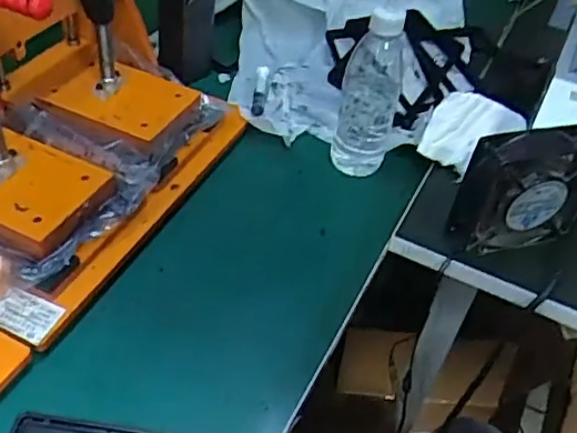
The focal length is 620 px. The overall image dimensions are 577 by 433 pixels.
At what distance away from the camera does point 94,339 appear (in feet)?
1.713

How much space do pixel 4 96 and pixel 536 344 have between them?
0.961 metres

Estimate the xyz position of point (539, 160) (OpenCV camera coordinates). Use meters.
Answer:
(0.217, -0.048, 0.551)

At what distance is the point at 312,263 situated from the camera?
641 millimetres

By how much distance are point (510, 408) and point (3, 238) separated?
997 mm

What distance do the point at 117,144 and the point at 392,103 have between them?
0.275 metres

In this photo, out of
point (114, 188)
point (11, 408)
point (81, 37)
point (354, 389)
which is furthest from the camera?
point (354, 389)

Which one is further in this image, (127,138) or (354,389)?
(354,389)

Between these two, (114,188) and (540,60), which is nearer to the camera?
(114,188)

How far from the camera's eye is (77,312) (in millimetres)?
516

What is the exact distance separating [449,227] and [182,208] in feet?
0.850

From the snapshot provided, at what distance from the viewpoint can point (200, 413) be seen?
0.555 meters

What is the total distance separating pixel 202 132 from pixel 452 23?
0.358m

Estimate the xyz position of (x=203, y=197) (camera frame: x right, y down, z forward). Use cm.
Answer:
(-8.7, -2.0, 63.2)

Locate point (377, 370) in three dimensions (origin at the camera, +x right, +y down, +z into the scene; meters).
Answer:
(0.163, 0.282, 1.153)

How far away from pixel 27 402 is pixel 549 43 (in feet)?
2.585

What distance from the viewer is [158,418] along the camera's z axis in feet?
1.739

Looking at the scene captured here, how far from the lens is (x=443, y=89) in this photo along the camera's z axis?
0.753 meters

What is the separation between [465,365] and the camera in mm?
1157

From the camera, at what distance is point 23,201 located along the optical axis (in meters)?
0.539

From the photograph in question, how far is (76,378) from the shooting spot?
1.635 feet

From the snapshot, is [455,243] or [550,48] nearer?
[455,243]

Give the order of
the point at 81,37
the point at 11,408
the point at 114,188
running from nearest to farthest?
1. the point at 11,408
2. the point at 114,188
3. the point at 81,37
